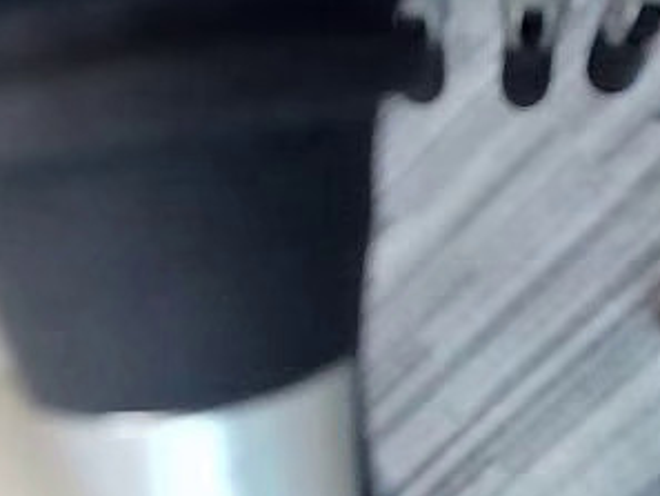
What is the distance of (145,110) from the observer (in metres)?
0.04

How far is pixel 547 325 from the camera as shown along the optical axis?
0.55m

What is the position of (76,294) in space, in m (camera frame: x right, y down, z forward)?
(-0.017, 0.003, 0.050)

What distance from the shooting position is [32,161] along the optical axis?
1.78 inches

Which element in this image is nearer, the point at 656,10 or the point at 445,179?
the point at 656,10

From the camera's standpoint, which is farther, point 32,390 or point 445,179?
point 445,179

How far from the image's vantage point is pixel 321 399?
5.8 cm

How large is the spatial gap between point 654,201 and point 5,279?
0.54 m

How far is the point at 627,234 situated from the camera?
0.52m

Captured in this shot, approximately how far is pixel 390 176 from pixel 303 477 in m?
0.61

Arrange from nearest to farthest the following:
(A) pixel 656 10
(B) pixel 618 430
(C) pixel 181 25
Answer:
(C) pixel 181 25
(A) pixel 656 10
(B) pixel 618 430

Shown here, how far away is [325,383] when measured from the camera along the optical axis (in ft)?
0.19

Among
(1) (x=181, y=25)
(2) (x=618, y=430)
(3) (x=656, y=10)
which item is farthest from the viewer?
(2) (x=618, y=430)

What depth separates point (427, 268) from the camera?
0.62m

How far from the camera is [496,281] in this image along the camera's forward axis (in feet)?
1.90

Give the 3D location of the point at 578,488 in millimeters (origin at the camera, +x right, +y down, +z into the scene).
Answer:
(199, 193, 515)

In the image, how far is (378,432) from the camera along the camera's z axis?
0.62 metres

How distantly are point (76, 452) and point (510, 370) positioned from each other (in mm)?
541

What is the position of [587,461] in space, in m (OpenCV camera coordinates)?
(0.206, 0.171, 0.515)

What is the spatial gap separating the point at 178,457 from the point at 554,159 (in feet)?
1.83

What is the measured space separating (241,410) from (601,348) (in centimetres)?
52.3

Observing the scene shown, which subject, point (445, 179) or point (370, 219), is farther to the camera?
point (445, 179)

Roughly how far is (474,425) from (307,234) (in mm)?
558
